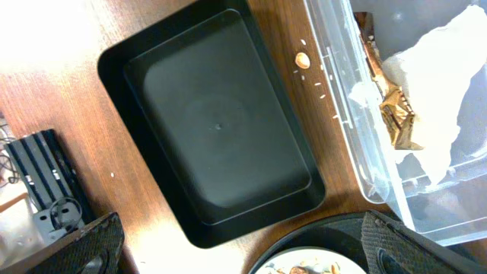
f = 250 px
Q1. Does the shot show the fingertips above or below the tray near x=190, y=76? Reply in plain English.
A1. The fingertips appear below the tray near x=190, y=76 in the shot.

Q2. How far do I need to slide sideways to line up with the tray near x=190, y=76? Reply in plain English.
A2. I'd say 6.8 cm left.

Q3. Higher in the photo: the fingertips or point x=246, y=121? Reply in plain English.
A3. Point x=246, y=121 is higher in the photo.

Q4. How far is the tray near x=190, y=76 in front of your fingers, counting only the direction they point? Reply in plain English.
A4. Roughly 24.5 cm.

